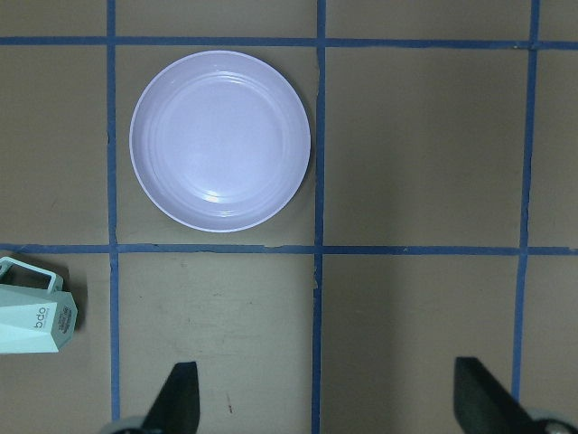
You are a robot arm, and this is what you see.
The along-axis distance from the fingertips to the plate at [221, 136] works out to 33.9 cm.
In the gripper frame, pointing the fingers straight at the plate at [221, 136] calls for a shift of 9.6 cm to the left and 11.5 cm up.
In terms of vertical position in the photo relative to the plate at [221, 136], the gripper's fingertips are further down.
